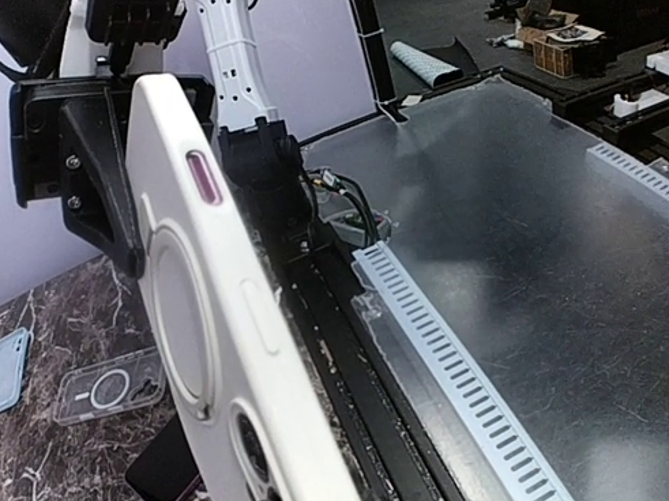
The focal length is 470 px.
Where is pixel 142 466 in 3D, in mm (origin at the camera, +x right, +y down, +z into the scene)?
(-176, 198, 373)

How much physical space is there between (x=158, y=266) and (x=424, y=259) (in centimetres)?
39.7

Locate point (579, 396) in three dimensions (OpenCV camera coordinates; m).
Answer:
(0.200, 0.116, 0.331)

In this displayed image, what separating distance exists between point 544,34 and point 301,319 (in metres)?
3.02

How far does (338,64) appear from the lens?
0.75 meters

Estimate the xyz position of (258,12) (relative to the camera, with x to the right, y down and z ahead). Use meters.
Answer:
(-0.116, -0.375, 0.667)

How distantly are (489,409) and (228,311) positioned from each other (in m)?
0.31

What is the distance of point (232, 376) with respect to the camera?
0.10 meters

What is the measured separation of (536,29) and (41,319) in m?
3.36

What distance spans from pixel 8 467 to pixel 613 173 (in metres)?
0.82

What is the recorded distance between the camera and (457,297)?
1.470 feet

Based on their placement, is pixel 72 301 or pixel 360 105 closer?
pixel 72 301

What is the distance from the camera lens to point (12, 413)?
1.536 feet

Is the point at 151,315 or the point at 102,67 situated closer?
the point at 151,315

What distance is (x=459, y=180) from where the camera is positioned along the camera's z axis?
601mm

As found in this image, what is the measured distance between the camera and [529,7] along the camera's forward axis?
3010 mm

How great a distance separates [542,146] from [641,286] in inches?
11.46

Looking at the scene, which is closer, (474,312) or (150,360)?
(474,312)

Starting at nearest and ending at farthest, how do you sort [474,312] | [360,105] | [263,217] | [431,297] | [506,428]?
[506,428]
[474,312]
[431,297]
[263,217]
[360,105]

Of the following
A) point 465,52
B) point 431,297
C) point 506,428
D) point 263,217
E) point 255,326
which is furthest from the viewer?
point 465,52

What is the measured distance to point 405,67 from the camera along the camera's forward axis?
10.150 feet

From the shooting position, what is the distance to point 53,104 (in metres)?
0.17

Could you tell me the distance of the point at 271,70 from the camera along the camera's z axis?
72.6 centimetres
